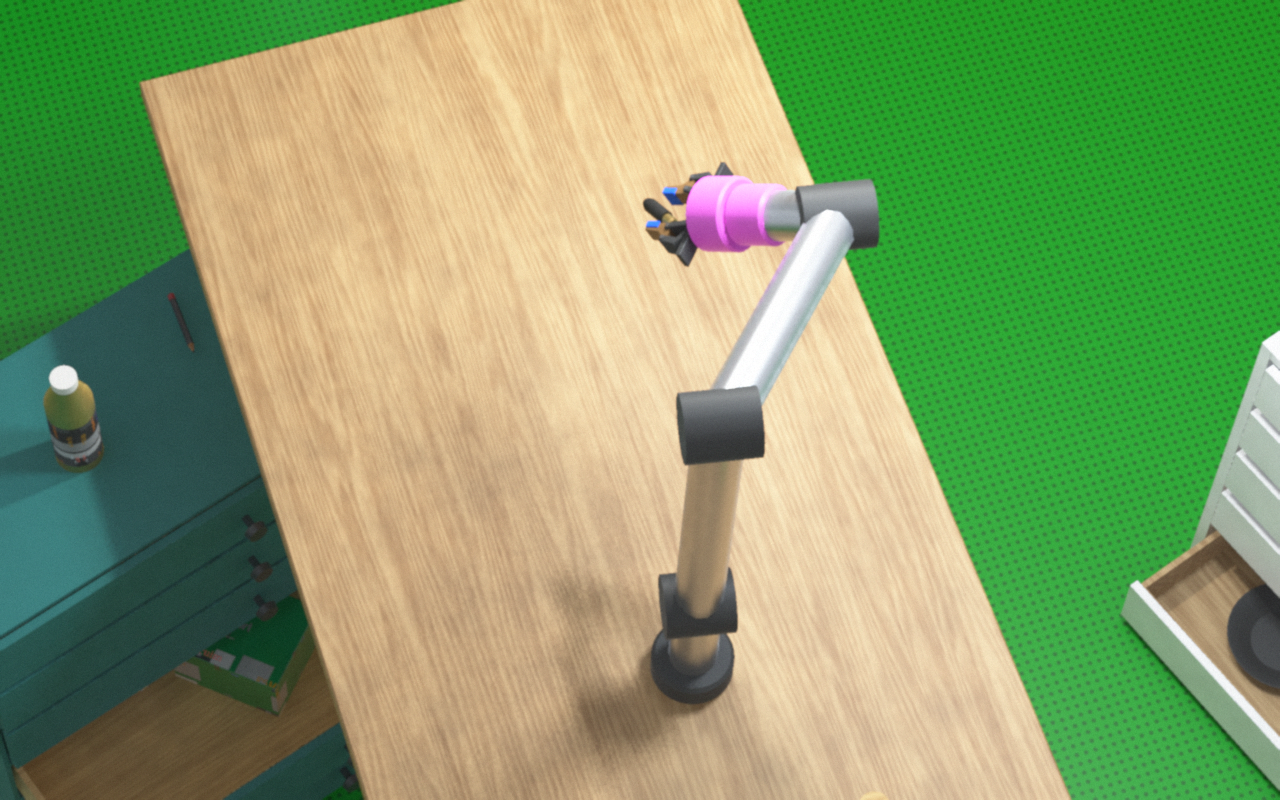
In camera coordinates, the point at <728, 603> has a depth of 3.65m.
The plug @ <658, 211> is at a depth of 3.66m.
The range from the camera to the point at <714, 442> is 3.28m.
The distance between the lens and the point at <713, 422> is 3.28m.
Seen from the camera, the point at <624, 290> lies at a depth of 4.04m.
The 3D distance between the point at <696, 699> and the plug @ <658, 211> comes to 0.52m.
